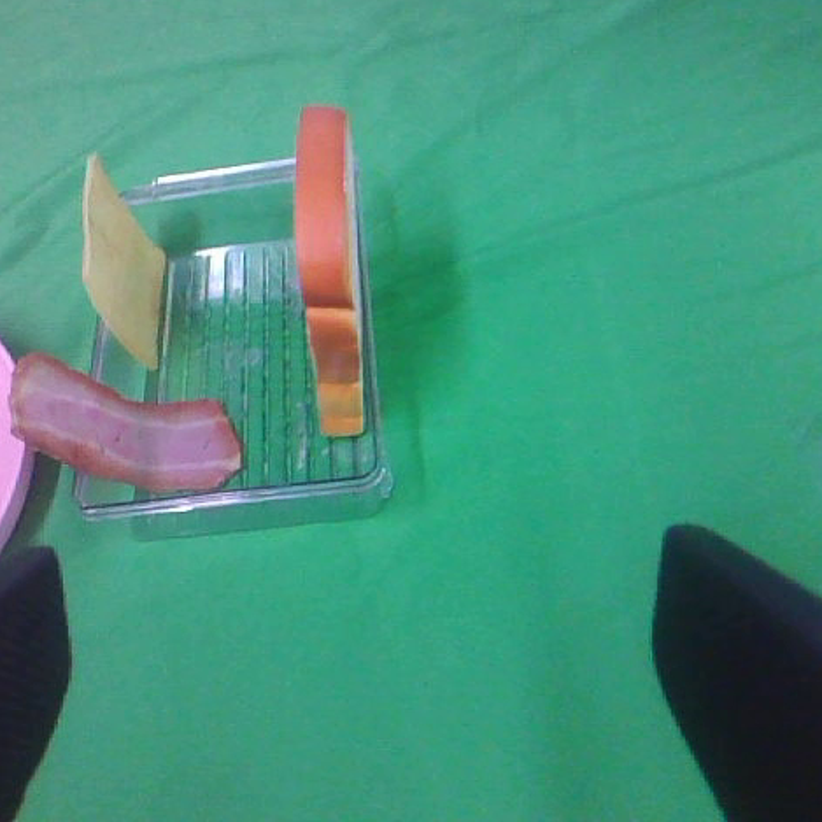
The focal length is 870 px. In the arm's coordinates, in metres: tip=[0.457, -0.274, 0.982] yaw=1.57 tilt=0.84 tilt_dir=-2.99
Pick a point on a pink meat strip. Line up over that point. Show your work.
Pink meat strip: pixel (179, 444)
Going straight down, the gripper lands at: (442, 735)
Error right in the picture ~ -0.114 m
Error up in the picture ~ 0.127 m
Picture right, in the arm's axes = (cos(yaw), sin(yaw)) = (cos(1.57), sin(1.57)) = (0.001, 1.000)
Picture up, in the arm's axes = (-sin(yaw), cos(yaw)) = (-1.000, 0.001)
Move = error right * picture right + error up * picture up = -0.114 * (0.001, 1.000) + 0.127 * (-1.000, 0.001) = (-0.127, -0.114) m
Target = tip + move = (0.457, -0.274) + (-0.127, -0.114) = (0.330, -0.388) m
Length of the move = sqrt((-0.127)**2 + (-0.114)**2) = 0.171 m
Lined up already (within 0.02 m)? 0.171 >= 0.02, so no
